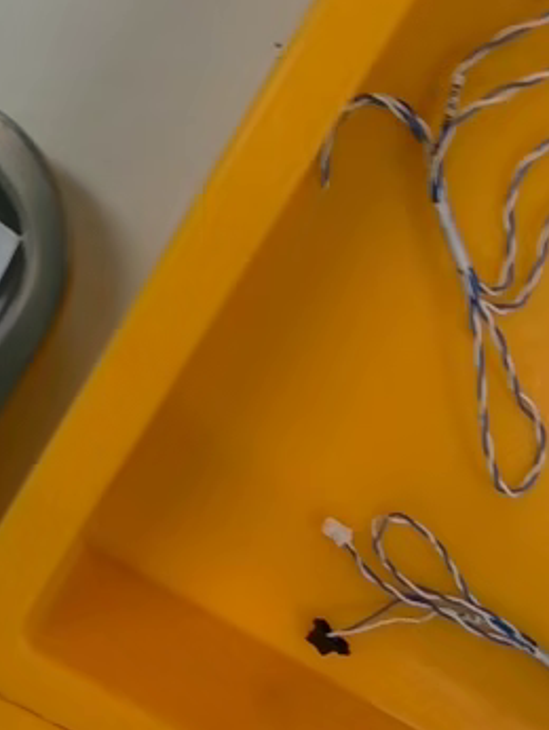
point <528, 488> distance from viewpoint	0.26 metres
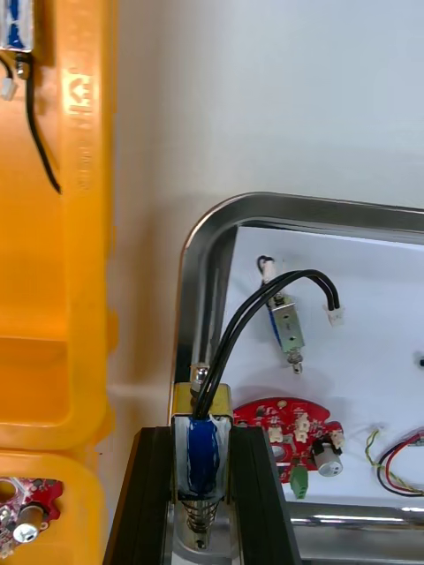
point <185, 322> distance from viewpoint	0.18 metres
